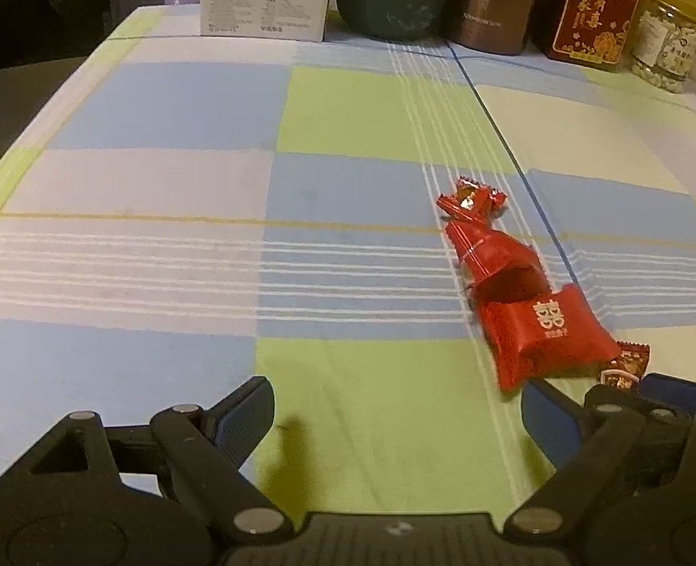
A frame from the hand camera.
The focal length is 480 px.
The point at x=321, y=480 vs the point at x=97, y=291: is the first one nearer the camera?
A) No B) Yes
B
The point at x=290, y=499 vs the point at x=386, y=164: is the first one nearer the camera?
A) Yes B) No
A
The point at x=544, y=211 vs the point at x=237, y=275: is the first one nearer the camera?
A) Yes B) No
B
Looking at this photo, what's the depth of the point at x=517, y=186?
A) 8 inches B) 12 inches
B
